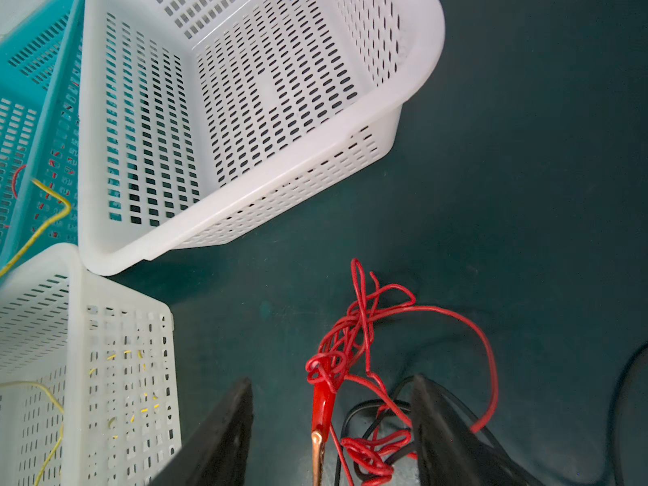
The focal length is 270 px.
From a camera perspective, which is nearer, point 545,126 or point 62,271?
point 545,126

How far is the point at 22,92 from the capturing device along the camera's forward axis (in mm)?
427

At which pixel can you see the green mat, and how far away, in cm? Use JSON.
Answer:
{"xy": [559, 168], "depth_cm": 17.6}

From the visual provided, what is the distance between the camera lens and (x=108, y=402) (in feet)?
0.621

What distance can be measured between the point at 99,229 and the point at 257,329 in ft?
0.460

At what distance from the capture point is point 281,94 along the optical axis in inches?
11.23

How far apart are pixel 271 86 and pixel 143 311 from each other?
246 mm

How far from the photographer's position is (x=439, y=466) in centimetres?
5.5

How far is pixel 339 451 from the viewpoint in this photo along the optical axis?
0.189m

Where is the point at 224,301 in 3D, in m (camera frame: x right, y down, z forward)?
(-0.096, 0.052, 0.268)

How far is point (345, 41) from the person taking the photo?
10.25 inches

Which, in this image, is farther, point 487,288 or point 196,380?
point 196,380

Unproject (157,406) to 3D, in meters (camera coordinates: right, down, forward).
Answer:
(-0.138, 0.127, 0.234)

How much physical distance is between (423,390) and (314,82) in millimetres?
274

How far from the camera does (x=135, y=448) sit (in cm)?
20.1

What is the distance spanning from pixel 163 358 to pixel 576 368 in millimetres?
310

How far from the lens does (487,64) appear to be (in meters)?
0.210

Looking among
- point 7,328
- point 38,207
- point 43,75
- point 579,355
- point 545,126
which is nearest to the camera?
point 579,355
